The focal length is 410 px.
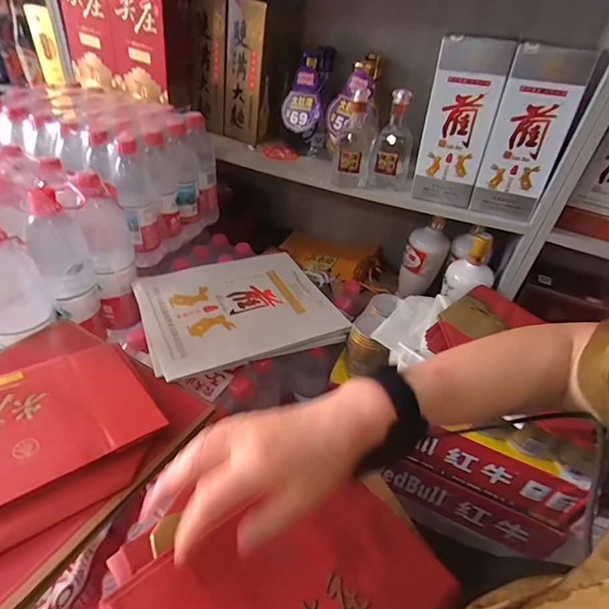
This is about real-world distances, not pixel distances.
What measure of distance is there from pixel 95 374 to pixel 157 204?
34.3 centimetres

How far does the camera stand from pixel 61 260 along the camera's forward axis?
603mm

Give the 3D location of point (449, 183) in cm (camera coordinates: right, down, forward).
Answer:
(24.8, -20.7, 70.7)

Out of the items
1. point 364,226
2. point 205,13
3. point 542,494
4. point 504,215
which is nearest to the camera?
point 542,494

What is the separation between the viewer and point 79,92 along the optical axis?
0.86 metres

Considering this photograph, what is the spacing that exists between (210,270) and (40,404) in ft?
1.12

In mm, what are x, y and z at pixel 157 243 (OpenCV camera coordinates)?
(-269, -112, 758)

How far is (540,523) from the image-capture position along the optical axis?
2.011 ft

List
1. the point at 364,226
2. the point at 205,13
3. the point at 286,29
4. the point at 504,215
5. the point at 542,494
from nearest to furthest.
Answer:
1. the point at 542,494
2. the point at 504,215
3. the point at 205,13
4. the point at 286,29
5. the point at 364,226

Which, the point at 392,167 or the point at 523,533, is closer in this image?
the point at 523,533

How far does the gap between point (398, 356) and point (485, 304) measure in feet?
0.56

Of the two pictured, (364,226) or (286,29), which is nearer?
(286,29)

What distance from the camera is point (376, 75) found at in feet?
2.82

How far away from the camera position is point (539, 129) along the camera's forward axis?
61.9cm

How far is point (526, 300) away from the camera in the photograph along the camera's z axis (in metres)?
0.74

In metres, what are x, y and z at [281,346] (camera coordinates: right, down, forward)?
(-0.034, 0.062, 0.614)

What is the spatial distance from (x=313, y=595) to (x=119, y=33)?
959 millimetres

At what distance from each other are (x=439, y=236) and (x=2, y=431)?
0.76 m

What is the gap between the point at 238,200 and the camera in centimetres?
117.3

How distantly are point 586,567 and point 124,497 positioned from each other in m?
0.40

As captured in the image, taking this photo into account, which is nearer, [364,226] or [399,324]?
[399,324]

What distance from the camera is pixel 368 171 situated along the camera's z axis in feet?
2.60

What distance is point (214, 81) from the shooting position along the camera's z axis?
857 millimetres
